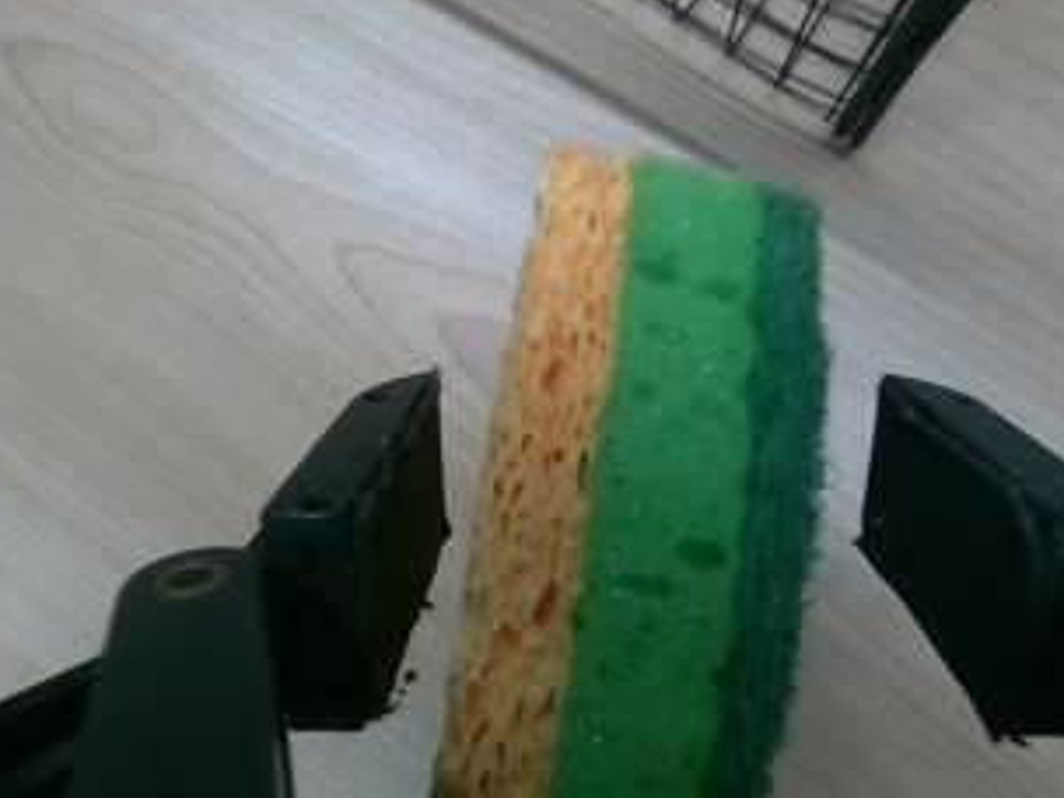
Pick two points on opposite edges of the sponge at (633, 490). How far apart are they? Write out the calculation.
Actual size: about 2.7 cm
Edges: (489, 468), (814, 518)
Size in pixels = sqrt((814 - 489)^2 + (518 - 468)^2) = 329 px
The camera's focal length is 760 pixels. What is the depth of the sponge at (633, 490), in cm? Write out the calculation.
Distance from the camera = focal length * actual size / size in pixels = 760 * 2.7 / 329 = 6.2 cm
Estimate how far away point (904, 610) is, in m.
0.154
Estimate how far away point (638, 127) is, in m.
0.170
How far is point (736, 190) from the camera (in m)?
0.069
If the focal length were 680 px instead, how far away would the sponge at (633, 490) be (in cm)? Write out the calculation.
Distance from the camera = focal length * actual size / size in pixels = 680 * 2.7 / 329 = 5.6 cm
